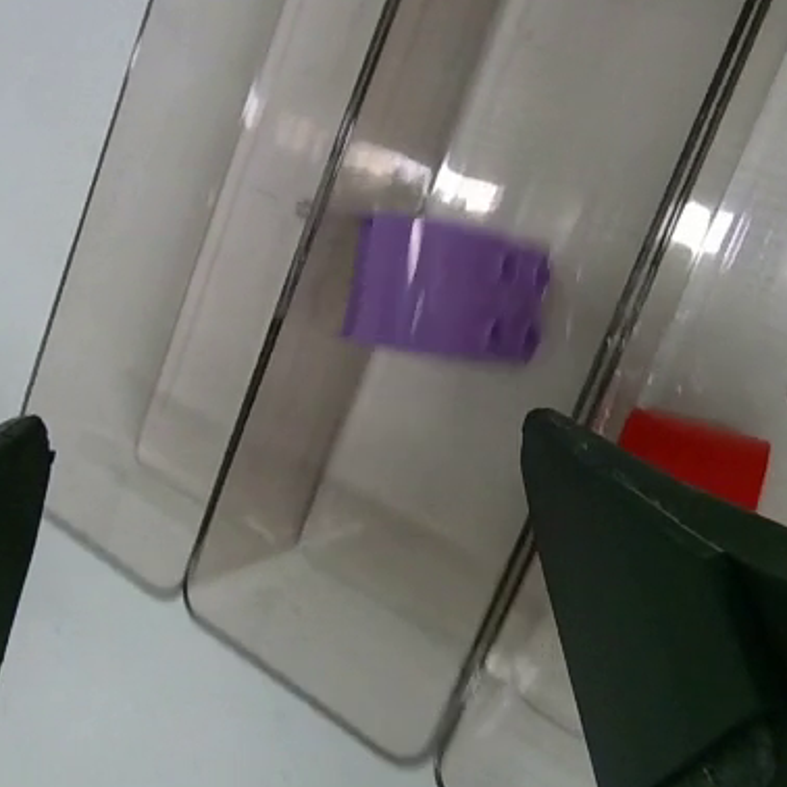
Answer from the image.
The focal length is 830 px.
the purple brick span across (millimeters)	33
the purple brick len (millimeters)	51
